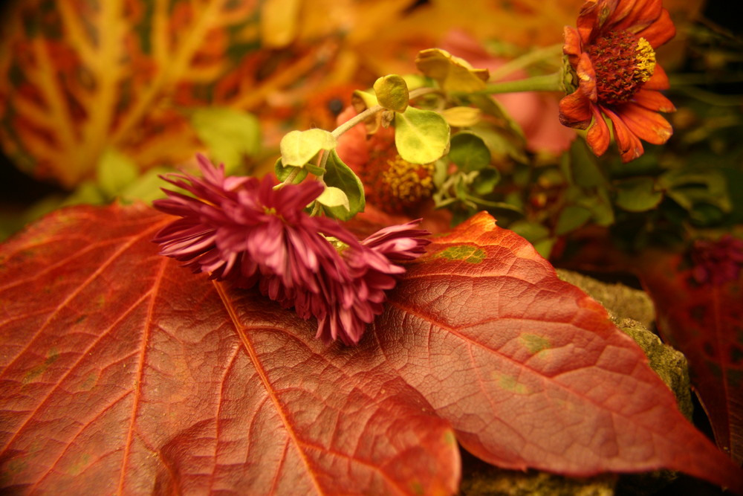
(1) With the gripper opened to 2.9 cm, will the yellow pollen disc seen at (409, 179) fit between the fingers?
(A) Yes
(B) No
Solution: (A) Yes
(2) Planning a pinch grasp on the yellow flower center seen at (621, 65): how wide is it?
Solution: 1.5 cm
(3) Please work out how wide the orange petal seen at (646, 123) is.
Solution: 0.6 cm
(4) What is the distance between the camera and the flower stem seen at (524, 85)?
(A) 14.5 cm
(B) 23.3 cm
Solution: (A) 14.5 cm
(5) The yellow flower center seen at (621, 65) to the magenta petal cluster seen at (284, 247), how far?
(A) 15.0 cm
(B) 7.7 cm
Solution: (B) 7.7 cm
